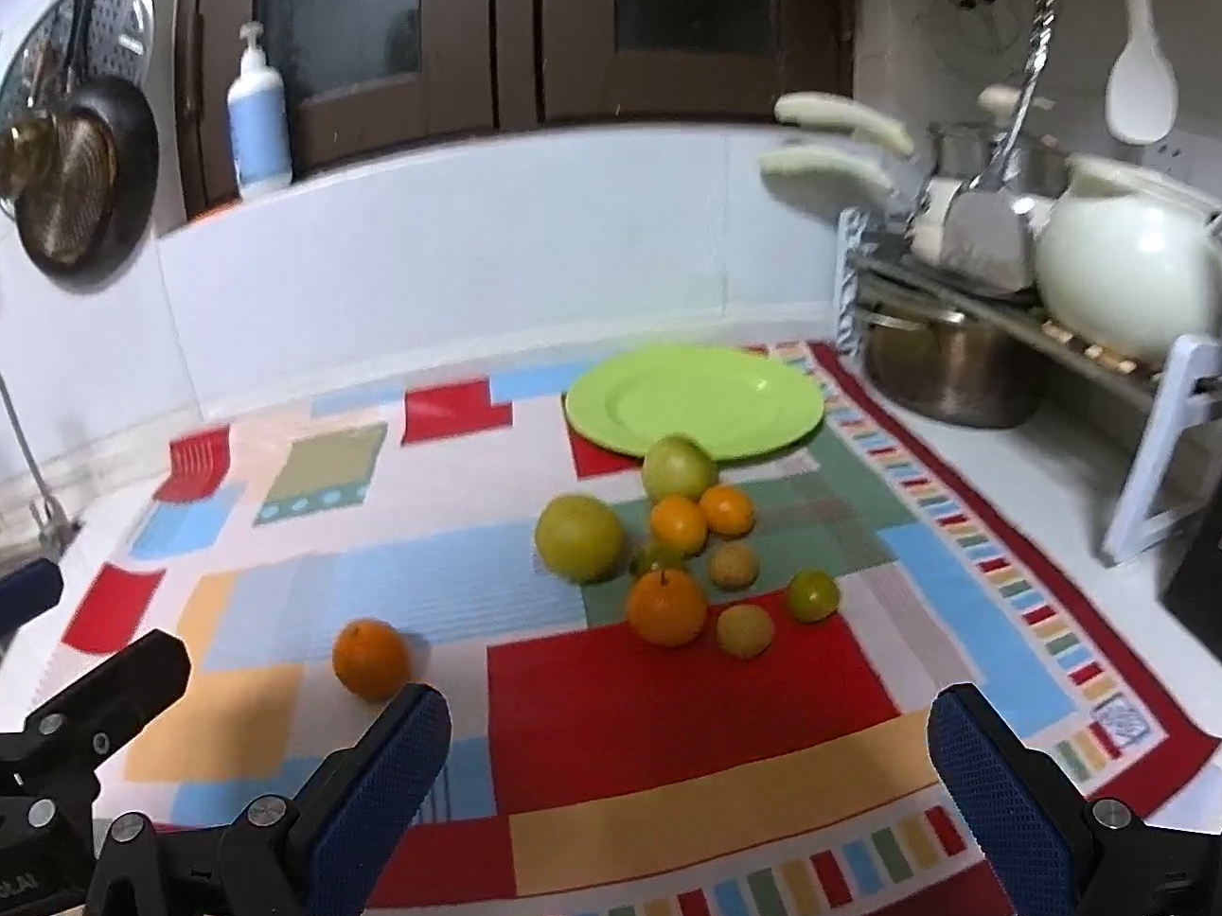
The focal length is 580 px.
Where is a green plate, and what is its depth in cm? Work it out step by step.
Location: (735, 402)
Opposite edges: (568, 394), (823, 411)
Size in pixels = sqrt((823 - 568)^2 + (411 - 394)^2) = 256 px
Actual size ≈ 22.0 cm
Distance = focal length * actual size / size in pixels = 580 * 22.0 / 256 = 49.8 cm
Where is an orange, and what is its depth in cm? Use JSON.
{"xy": [373, 662], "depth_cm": 24.6}
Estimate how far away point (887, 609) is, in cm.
31.1
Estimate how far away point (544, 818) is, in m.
0.21
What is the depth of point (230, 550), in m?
0.35
